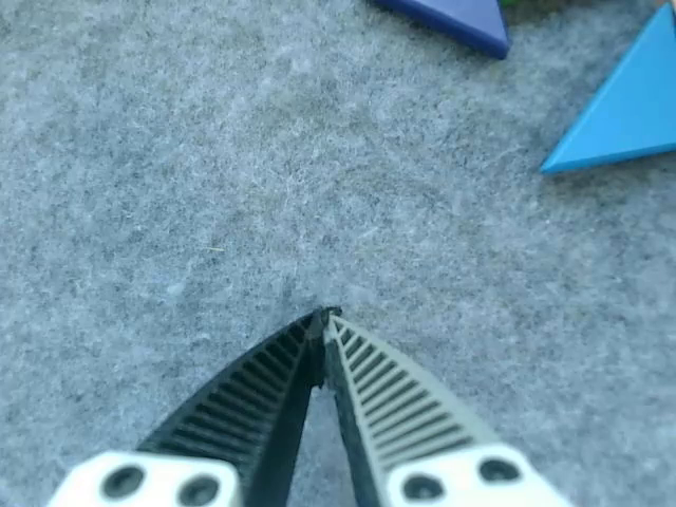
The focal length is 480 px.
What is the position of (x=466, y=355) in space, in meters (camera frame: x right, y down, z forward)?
(0.034, 0.027, 0.128)

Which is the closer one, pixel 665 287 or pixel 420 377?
pixel 420 377

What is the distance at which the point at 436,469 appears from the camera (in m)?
0.072

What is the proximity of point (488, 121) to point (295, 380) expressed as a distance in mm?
86

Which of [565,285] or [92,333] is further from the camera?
[92,333]

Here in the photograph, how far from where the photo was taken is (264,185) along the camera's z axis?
0.145 m

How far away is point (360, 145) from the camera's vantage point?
139 mm

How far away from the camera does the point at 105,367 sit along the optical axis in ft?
0.503

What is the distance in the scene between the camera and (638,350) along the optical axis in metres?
0.118

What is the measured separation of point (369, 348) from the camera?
10.9 cm

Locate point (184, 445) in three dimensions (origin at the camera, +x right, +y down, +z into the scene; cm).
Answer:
(-2.6, 3.3, 8.2)

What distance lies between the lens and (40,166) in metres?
0.166

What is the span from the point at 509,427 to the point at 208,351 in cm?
8.8

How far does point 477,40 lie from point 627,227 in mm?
61

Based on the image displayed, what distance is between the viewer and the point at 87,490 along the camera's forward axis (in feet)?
0.225

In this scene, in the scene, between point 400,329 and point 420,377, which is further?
point 400,329

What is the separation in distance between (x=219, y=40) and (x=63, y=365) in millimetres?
117
